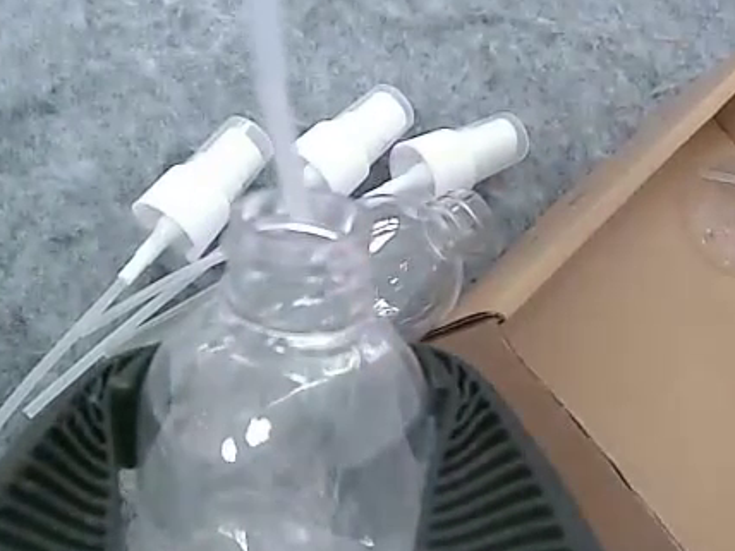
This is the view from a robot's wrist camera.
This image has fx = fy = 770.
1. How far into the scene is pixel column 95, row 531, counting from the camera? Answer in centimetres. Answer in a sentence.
The estimated depth of pixel column 95, row 531 from the camera is 9.1 cm.
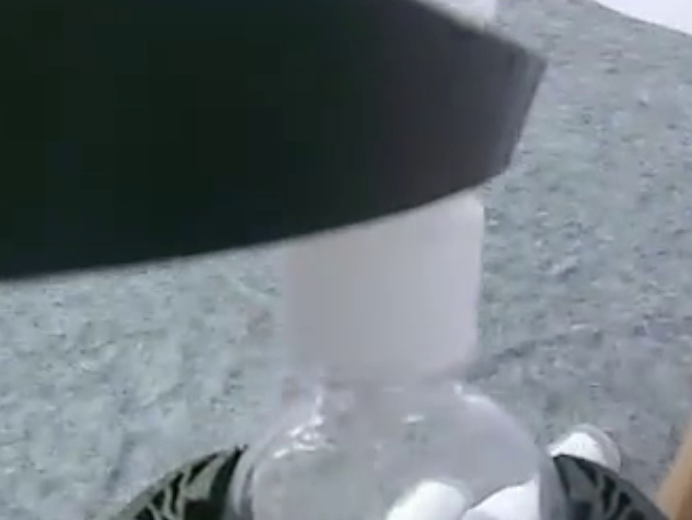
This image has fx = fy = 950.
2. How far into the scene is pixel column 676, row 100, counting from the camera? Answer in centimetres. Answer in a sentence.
The estimated depth of pixel column 676, row 100 from the camera is 42.0 cm.
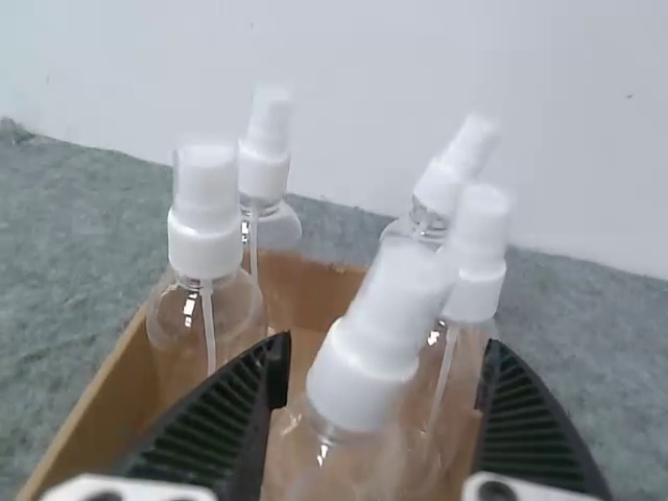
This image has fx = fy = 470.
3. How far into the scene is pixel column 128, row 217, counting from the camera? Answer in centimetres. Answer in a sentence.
The estimated depth of pixel column 128, row 217 from the camera is 38.0 cm.
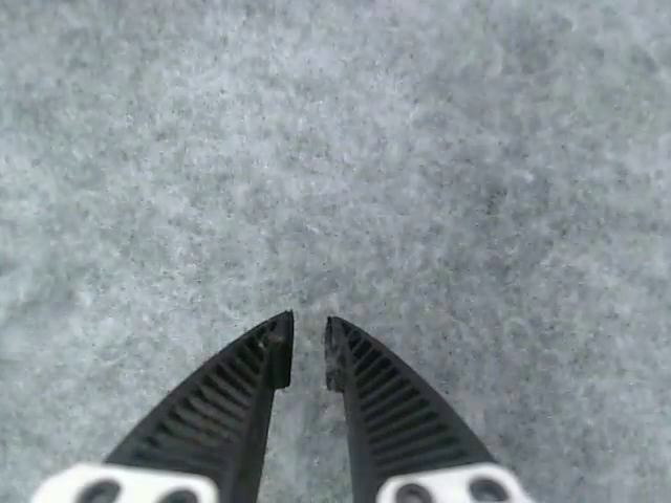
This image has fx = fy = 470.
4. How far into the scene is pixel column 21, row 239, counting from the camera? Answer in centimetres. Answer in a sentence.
The estimated depth of pixel column 21, row 239 from the camera is 14.6 cm.
